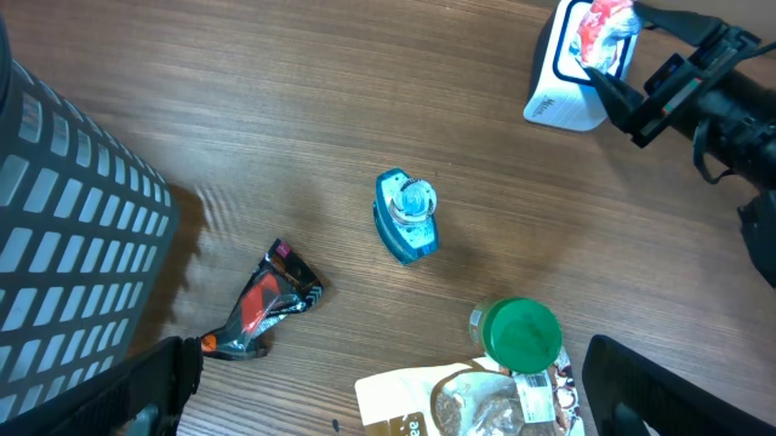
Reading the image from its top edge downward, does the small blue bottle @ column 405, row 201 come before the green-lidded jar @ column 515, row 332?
yes

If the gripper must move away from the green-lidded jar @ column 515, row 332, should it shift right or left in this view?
left

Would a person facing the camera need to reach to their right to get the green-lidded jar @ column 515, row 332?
no

